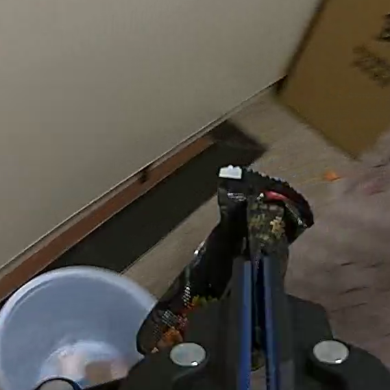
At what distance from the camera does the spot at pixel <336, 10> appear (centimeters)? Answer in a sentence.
The camera is separated from the spot at pixel <336, 10> by 106.3 centimeters.
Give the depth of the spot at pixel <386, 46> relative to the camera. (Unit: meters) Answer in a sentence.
The z-distance from the camera to the spot at pixel <386, 46> is 1.023 meters.
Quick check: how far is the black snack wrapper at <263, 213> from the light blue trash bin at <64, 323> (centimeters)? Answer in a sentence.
The black snack wrapper at <263, 213> and the light blue trash bin at <64, 323> sit about 63.4 centimeters from each other.
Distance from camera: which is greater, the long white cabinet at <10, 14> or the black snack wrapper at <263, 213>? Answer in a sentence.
Seen from the camera, of the long white cabinet at <10, 14> and the black snack wrapper at <263, 213> the further one is the long white cabinet.
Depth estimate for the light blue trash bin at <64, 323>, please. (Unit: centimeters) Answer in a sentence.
The distance from the camera to the light blue trash bin at <64, 323> is 67.9 centimeters.
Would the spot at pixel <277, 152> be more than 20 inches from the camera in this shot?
Yes.
